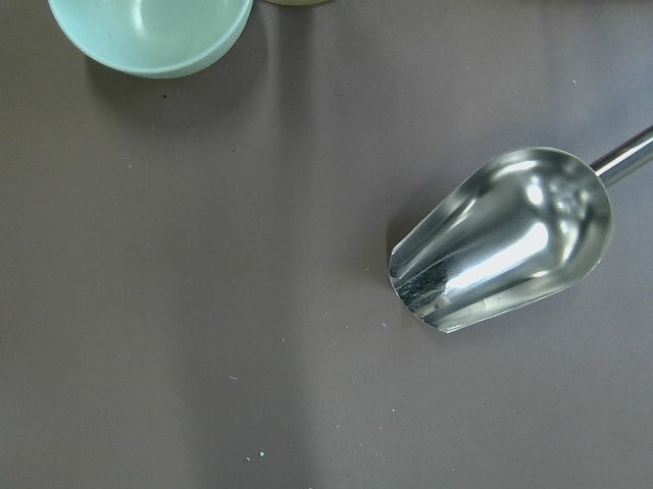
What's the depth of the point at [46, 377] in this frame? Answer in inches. ~13.9 inches
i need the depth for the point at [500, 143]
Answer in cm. ~34.6 centimetres
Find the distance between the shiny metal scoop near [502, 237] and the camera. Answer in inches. ~12.6 inches
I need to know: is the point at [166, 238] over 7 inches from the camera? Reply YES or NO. YES
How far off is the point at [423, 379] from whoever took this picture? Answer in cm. ~34.7 centimetres
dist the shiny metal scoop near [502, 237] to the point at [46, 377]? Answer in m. ~0.348 metres
